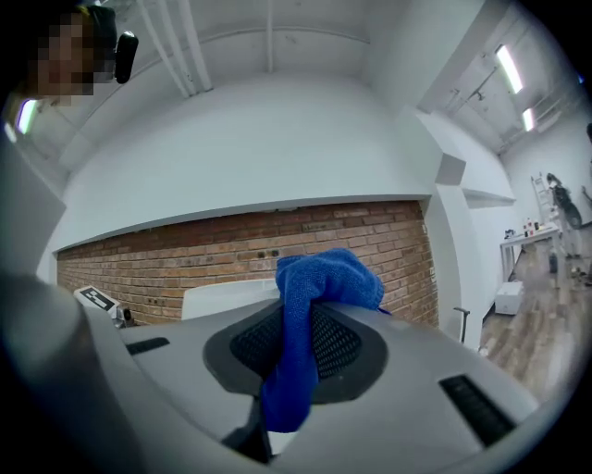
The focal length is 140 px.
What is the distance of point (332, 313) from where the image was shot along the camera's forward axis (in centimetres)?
8.1

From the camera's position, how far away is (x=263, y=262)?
702 mm

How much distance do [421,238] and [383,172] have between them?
54.6cm

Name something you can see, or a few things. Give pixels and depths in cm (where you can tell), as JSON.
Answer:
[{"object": "shade", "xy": [232, 295]}, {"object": "cloth", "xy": [298, 319], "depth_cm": 9.4}]

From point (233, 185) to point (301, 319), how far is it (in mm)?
701

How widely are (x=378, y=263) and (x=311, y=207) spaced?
513 millimetres

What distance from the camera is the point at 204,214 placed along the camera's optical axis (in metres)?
0.64

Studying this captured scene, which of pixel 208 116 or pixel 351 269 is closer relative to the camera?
pixel 351 269

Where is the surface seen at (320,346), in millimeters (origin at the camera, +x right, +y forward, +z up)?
(16, 86, -83)

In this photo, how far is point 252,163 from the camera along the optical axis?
26.54 inches

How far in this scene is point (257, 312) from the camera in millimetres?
80

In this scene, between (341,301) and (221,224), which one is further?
(221,224)

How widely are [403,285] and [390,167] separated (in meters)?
0.76

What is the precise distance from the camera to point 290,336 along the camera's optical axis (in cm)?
9.4

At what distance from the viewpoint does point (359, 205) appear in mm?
813

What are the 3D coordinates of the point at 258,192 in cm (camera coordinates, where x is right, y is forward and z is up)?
(-19.0, 63.8, 19.7)

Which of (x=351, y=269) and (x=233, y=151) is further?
(x=233, y=151)

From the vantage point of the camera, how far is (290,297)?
9.5cm
